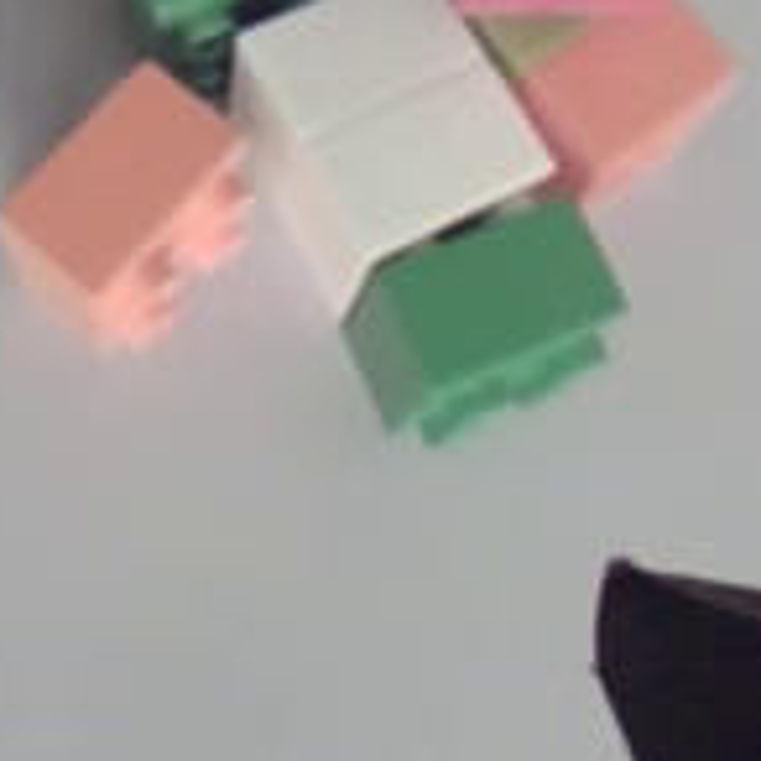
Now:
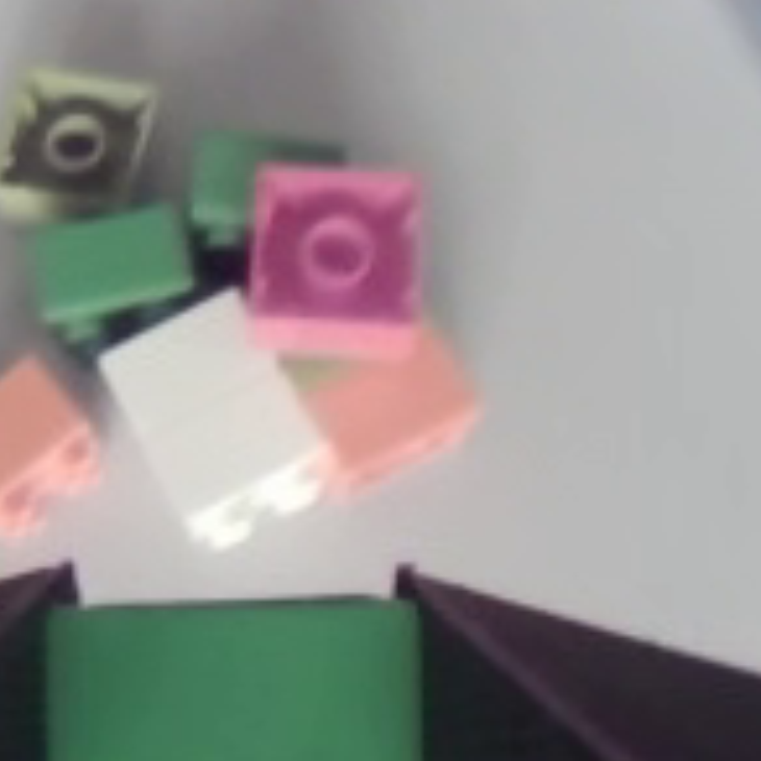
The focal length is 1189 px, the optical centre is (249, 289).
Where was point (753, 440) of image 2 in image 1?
out of view
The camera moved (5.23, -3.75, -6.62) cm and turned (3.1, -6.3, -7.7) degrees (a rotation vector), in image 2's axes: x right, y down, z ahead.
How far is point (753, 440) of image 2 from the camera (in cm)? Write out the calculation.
Match in image 1: out of view, so can't triangulate
Depth by eye ≈ 26.0 cm
